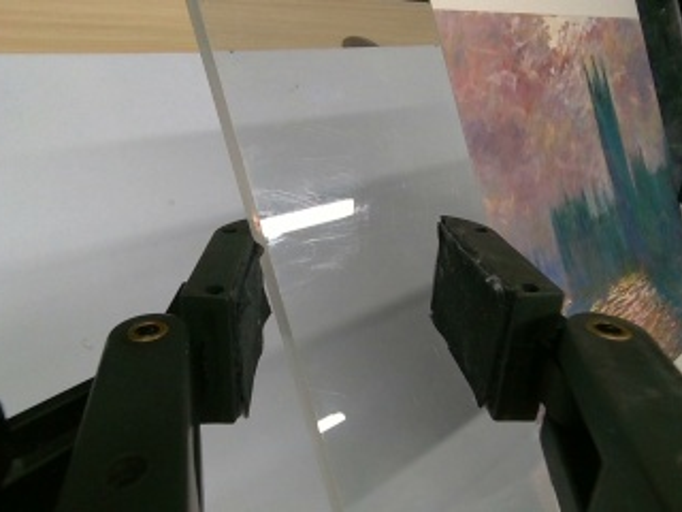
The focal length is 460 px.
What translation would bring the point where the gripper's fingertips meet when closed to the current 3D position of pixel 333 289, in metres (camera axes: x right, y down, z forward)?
(-0.006, 0.005, -0.008)

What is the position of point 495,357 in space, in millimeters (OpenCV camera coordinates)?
(26, 17, 80)

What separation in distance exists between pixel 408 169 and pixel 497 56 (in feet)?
0.21

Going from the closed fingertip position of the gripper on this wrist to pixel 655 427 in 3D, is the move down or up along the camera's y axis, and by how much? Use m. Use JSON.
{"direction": "down", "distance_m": 0.018}

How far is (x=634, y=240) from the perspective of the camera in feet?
0.66

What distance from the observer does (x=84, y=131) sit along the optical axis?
23.5 centimetres

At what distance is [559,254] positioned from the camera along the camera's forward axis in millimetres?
171

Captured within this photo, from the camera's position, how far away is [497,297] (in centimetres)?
7.9

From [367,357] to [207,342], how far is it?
43mm

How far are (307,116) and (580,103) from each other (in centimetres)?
13.3

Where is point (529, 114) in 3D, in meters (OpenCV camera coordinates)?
(0.066, -0.050, 0.166)

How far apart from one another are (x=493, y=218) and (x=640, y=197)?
0.334 feet

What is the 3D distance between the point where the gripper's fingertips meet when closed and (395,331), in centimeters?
1.9

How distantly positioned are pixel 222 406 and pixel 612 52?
212 millimetres

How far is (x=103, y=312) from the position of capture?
19.5 centimetres

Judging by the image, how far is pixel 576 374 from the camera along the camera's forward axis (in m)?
0.07

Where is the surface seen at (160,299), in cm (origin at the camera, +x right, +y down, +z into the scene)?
(-8.2, 2.0, 20.8)

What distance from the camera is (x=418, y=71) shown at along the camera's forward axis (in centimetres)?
12.8

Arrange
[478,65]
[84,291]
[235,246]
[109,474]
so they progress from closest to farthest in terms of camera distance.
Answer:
[109,474] < [235,246] < [478,65] < [84,291]

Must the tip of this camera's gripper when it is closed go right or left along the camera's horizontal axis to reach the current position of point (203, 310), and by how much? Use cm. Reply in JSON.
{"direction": "left", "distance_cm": 2.8}

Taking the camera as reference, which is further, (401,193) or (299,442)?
(299,442)

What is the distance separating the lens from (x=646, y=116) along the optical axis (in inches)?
8.25

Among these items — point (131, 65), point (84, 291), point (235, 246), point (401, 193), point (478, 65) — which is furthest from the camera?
point (131, 65)

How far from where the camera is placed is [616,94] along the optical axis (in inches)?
7.85

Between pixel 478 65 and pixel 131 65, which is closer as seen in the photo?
pixel 478 65

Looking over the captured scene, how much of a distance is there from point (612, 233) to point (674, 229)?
0.05m
